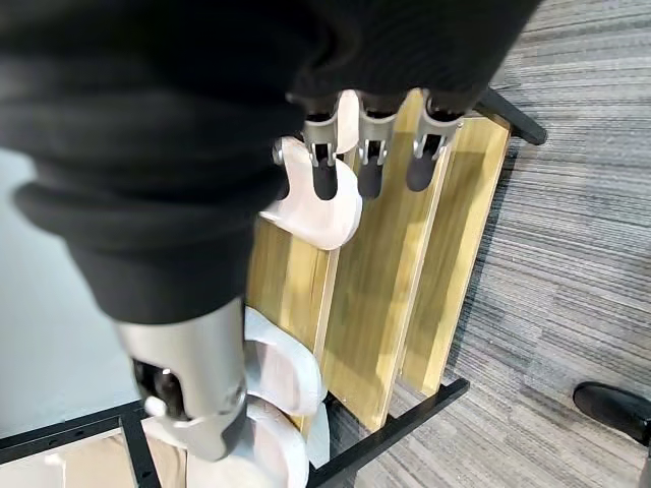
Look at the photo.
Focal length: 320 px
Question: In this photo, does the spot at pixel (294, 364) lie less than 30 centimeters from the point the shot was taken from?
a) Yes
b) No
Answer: b)

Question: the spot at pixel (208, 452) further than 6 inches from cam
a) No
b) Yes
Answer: a)

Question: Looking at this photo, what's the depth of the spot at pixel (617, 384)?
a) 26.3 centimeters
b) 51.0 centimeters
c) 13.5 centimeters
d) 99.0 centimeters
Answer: b)

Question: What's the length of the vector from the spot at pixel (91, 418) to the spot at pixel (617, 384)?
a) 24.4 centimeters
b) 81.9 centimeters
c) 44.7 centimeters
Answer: b)

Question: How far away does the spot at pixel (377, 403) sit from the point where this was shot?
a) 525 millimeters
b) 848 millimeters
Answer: a)

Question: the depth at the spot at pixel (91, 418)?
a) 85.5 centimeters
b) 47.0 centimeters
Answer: b)

